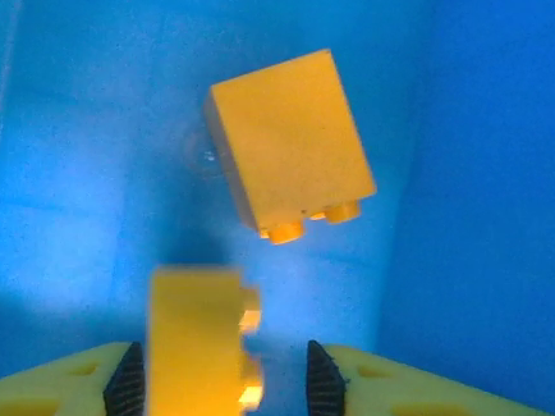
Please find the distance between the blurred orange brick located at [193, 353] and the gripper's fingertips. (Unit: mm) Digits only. 19
